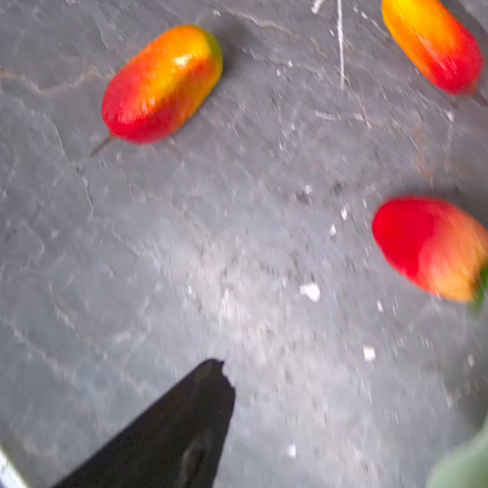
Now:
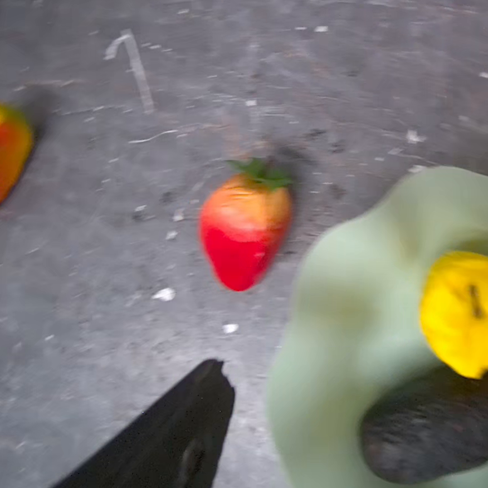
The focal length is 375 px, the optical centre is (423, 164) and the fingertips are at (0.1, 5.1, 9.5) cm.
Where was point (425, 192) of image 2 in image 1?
out of view
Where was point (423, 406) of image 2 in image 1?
out of view
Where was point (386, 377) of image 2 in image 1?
out of view
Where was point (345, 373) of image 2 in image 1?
[486, 466]
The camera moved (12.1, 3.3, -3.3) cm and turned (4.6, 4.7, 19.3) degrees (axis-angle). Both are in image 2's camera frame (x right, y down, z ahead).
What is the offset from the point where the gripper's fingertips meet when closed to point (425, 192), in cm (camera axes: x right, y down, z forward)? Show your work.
In image 1: out of view, so can't triangulate
Depth ≈ 22.1 cm
Right of the camera ≈ 0.1 cm
Down from the camera ≈ 1.5 cm
Offset = (right, down, depth) - fingertips = (0.1, 1.5, 22.1) - (0.1, 5.1, 9.5) = (0.0, -3.6, 12.6) cm
Between the fingers? no
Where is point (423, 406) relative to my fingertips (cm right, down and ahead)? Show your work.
In image 1: out of view, so can't triangulate
Depth ≈ 21.3 cm
Right of the camera ≈ 0.0 cm
Down from the camera ≈ 12.9 cm
Offset = (right, down, depth) - fingertips = (0.0, 12.9, 21.3) - (0.1, 5.1, 9.5) = (-0.1, 7.8, 11.8) cm
Between the fingers? no
